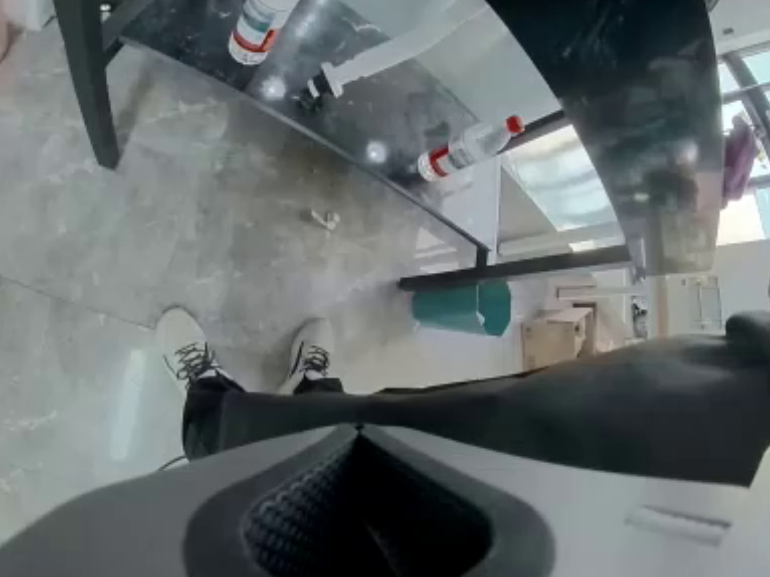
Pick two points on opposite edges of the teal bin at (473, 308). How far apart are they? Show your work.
Physical size ≈ 32.6 cm
Edges: (413, 308), (511, 308)
Apparent size = 511 - 413 = 98 px
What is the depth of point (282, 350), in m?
0.772
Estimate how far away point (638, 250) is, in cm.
37.7
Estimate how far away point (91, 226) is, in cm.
53.2
